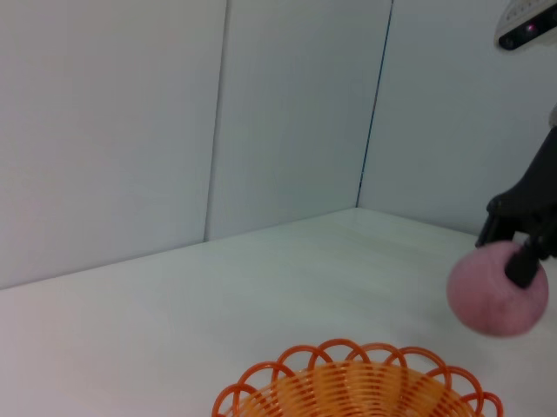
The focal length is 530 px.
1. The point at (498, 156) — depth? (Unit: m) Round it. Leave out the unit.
0.75
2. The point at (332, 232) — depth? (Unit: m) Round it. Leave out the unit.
0.73
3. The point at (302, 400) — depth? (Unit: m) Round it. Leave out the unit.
0.30
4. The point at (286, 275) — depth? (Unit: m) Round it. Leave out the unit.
0.55
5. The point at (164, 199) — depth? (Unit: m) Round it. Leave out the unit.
0.55
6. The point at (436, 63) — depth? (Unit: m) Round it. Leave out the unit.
0.77
